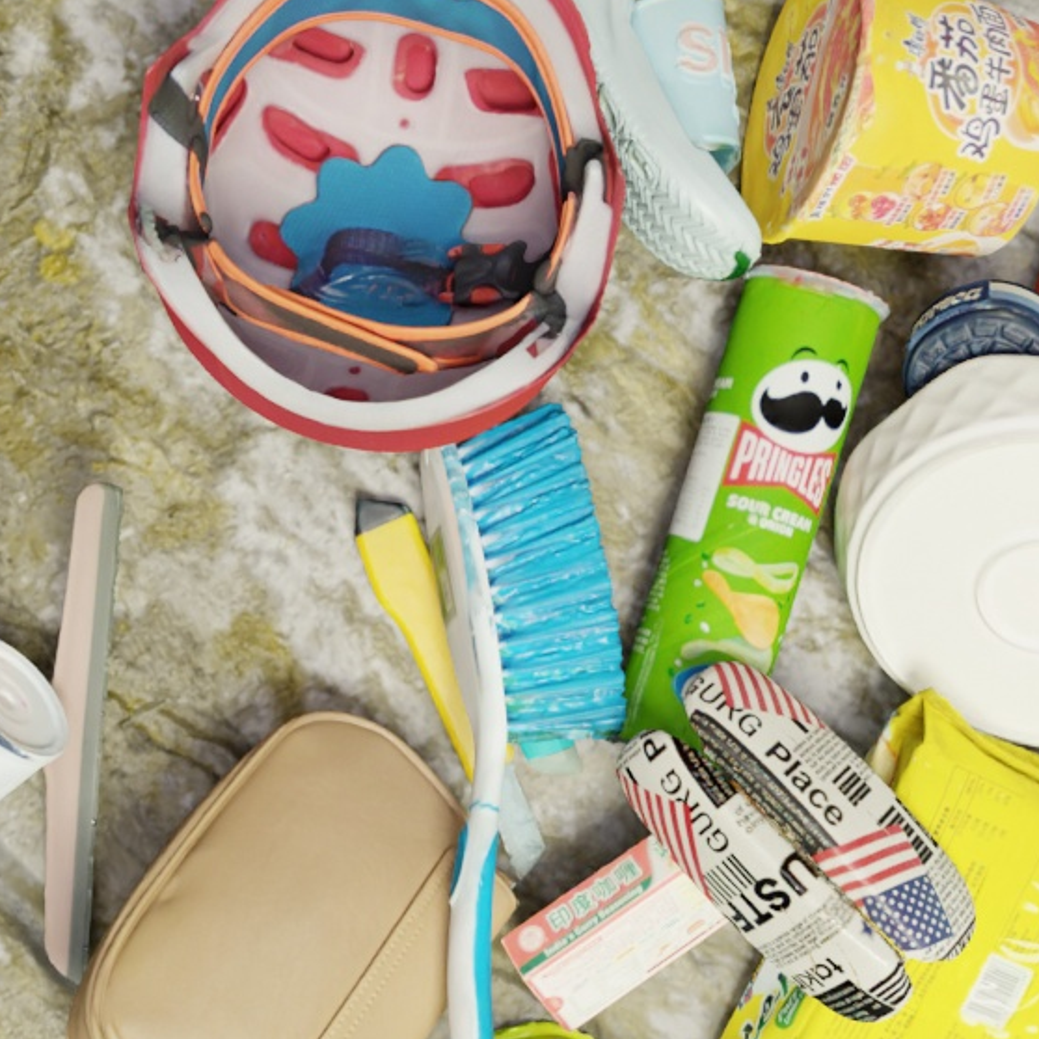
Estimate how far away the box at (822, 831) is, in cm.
75.1
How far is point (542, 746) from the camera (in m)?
0.83
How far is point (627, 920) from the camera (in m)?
0.80
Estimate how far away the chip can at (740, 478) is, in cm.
81.4
